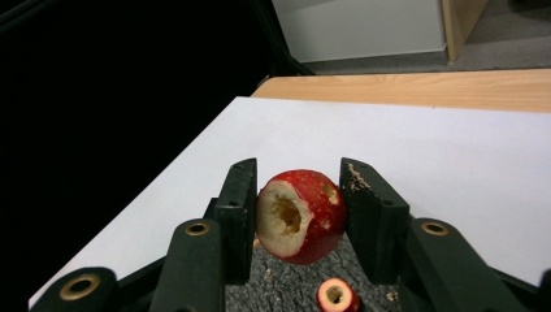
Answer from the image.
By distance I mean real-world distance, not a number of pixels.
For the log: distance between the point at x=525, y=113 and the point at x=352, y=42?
142.2 cm.

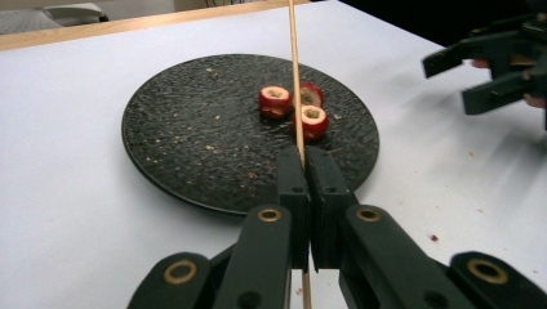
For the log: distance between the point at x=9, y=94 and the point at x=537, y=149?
50.8 cm.

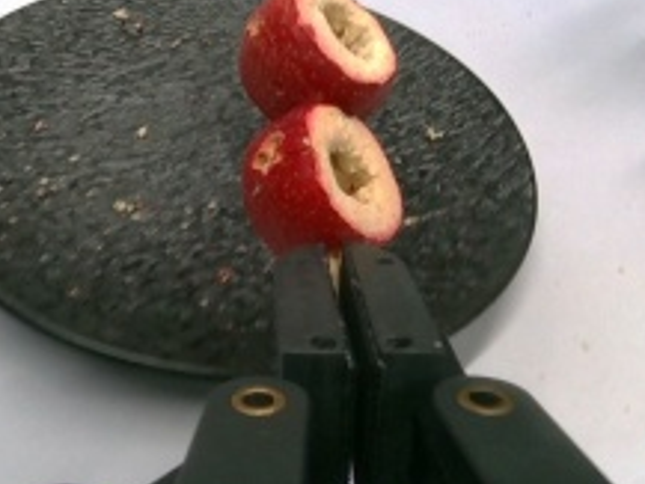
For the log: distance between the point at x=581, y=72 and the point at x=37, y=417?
29.8 cm.

